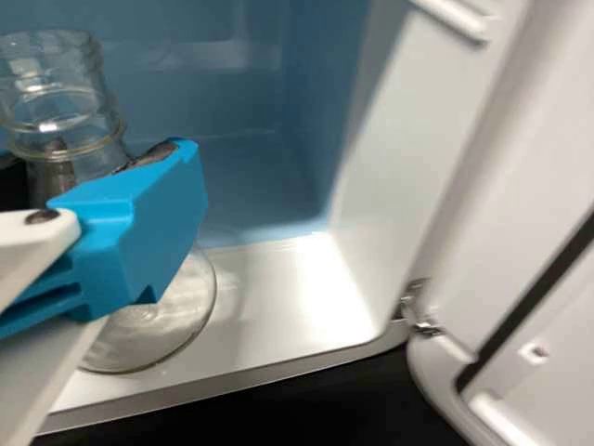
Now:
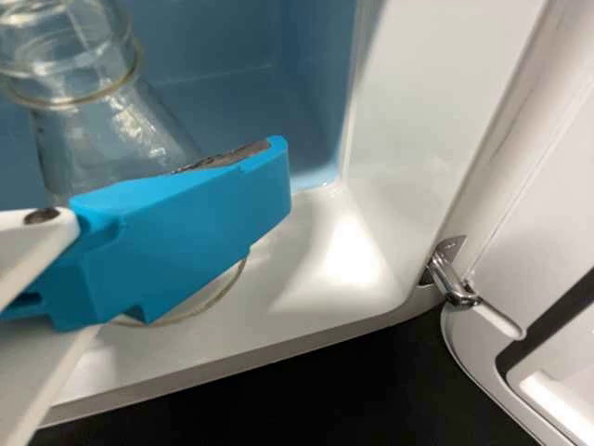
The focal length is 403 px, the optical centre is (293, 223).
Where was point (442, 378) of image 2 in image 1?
[408, 405]
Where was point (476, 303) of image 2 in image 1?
[438, 332]
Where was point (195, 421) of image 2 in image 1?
[193, 433]
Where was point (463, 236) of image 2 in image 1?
[427, 277]
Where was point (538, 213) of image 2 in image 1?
[482, 259]
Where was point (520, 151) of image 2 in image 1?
[468, 213]
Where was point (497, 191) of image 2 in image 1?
[453, 242]
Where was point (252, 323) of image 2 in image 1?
[250, 346]
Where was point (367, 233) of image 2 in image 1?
[349, 275]
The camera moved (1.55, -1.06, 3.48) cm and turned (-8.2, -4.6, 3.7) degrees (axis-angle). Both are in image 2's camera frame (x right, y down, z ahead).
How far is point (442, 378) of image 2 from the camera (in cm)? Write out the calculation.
Same point in image 1: (408, 405)
Lens distortion: small
With the camera's turn undone = (408, 405) rotated by (8.2, 4.6, -3.7) degrees = (447, 335)
Parallax in y = 335 - 378 = -43 px
Pixels from centre = 335 - 223 = 112 px
Depth = (focal length × move down - pixels from centre × move ahead) / parallax = (403 × (-1.06) - 112 × 3.48) / (-43) = (-427.18 - 389.76) / (-43) = -816.94 / (-43) = 19.0 cm
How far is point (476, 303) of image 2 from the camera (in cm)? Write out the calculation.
Same point in image 1: (438, 332)
Lens distortion: small
With the camera's turn undone = (438, 332) rotated by (8.2, 4.6, -3.7) degrees = (476, 264)
Parallax in y = 264 - 303 = -39 px
Pixels from centre = 264 - 223 = 41 px
Depth = (focal length × move down - pixels from centre × move ahead) / parallax = (403 × (-1.06) - 41 × 3.48) / (-39) = (-427.18 - 142.68) / (-39) = -569.86 / (-39) = 14.6 cm
